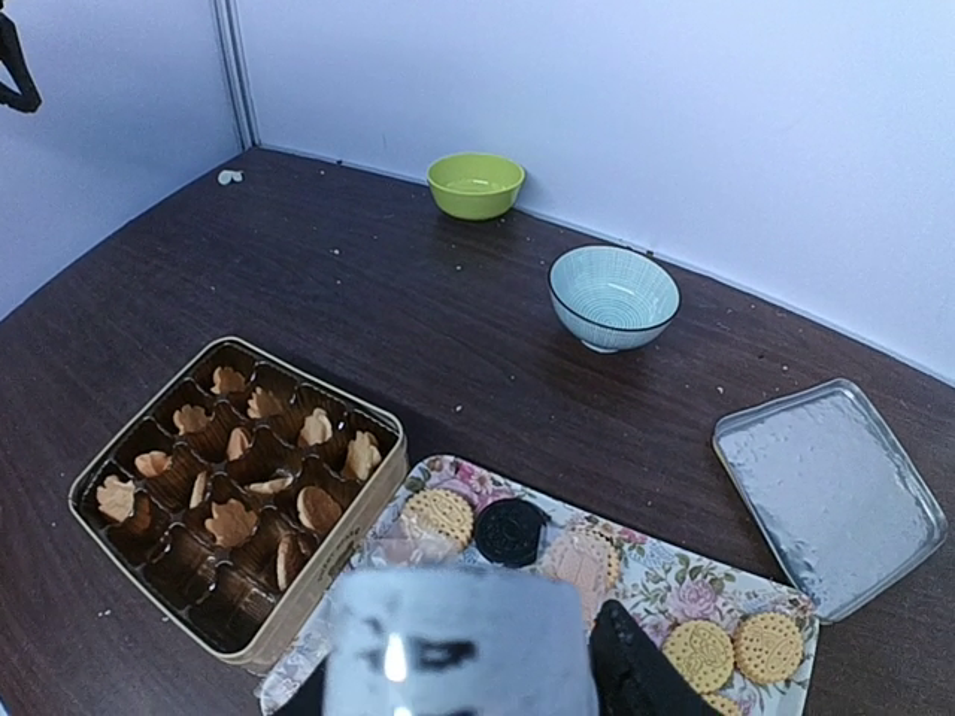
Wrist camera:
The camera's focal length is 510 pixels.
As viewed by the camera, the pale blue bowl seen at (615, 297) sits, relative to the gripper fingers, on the right.
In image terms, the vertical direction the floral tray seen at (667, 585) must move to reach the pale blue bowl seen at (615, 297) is up.
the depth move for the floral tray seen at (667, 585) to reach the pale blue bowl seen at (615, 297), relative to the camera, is farther
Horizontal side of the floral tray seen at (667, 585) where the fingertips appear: left
